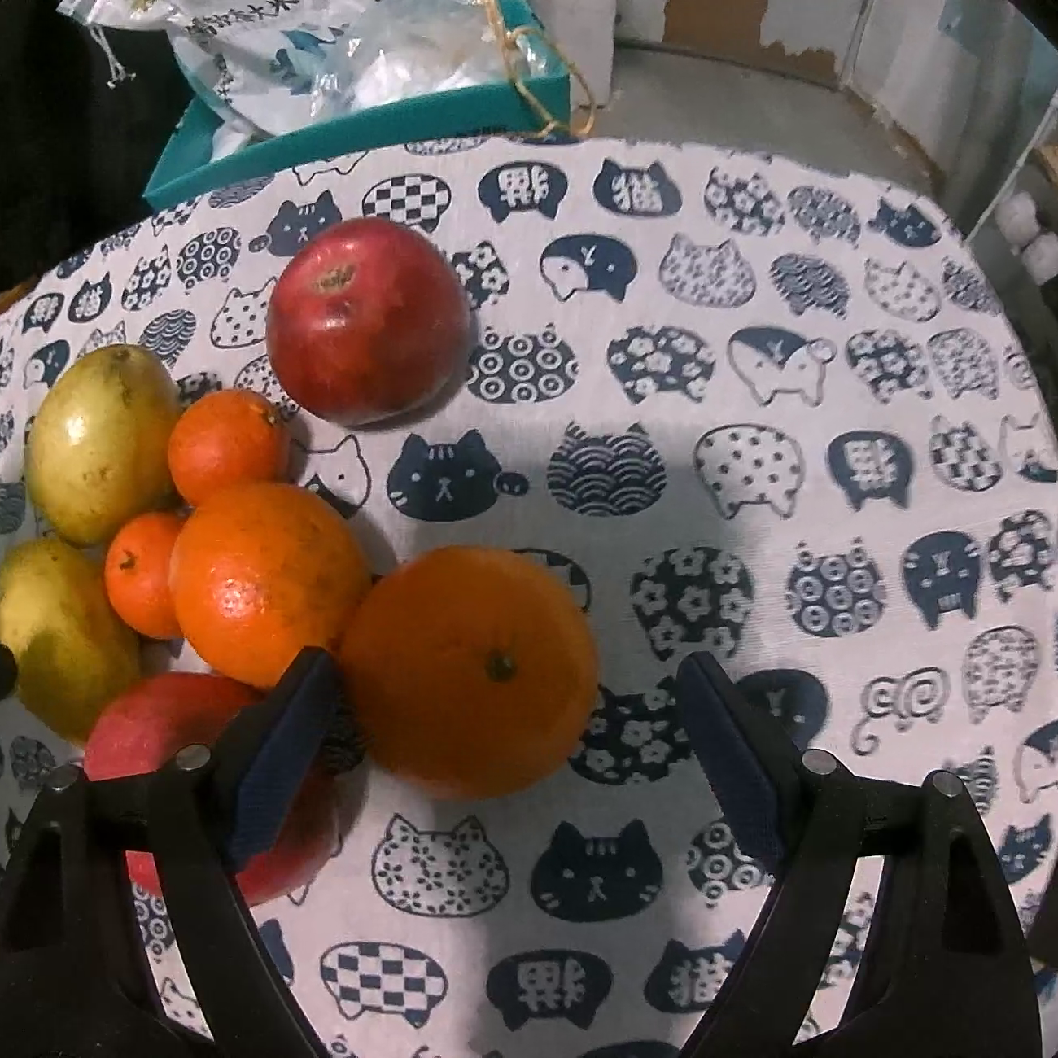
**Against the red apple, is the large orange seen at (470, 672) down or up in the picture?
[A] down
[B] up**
A

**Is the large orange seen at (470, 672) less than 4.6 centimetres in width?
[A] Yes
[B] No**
B

